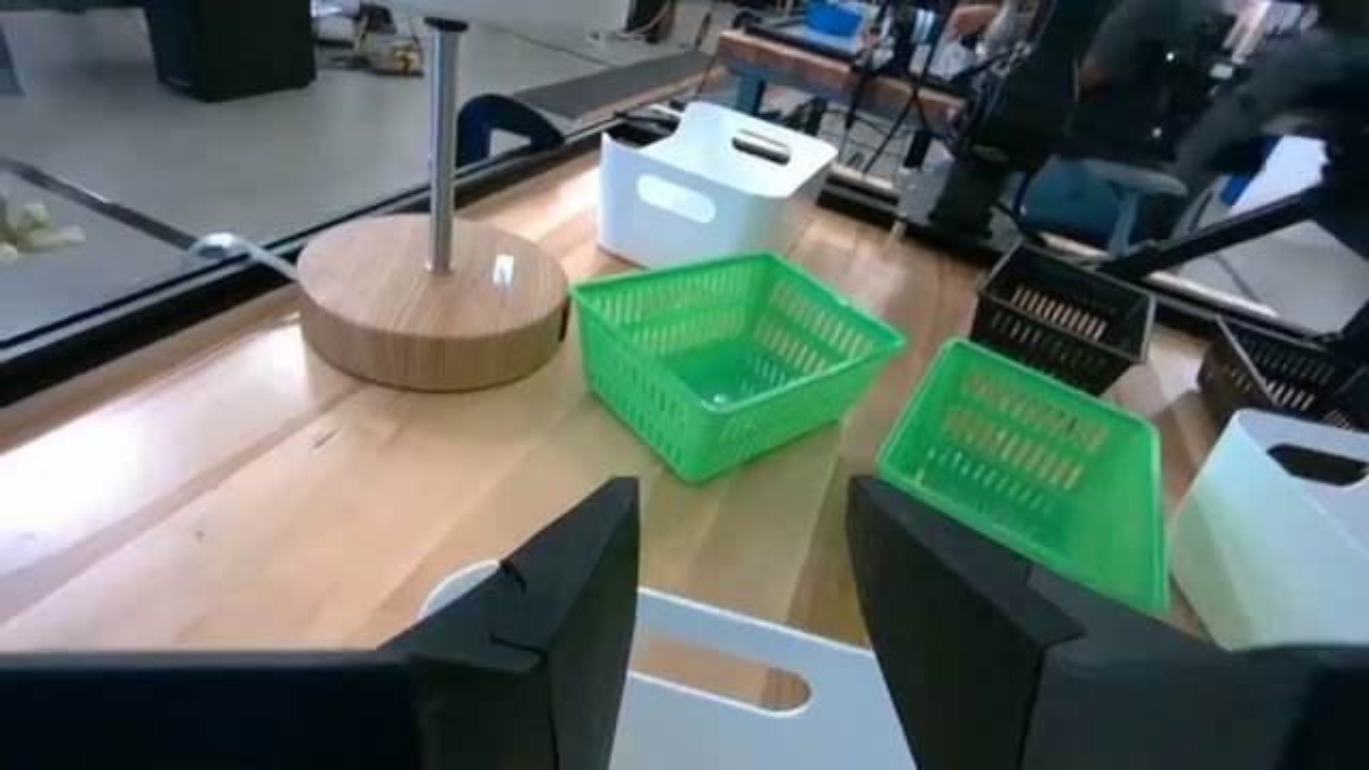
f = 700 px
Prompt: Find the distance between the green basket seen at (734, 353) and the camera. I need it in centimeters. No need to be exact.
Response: 44 cm

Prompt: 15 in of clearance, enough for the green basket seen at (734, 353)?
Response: Yes

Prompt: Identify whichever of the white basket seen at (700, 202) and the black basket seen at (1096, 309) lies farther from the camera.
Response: The black basket

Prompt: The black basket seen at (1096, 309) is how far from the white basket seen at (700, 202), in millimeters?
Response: 342 mm

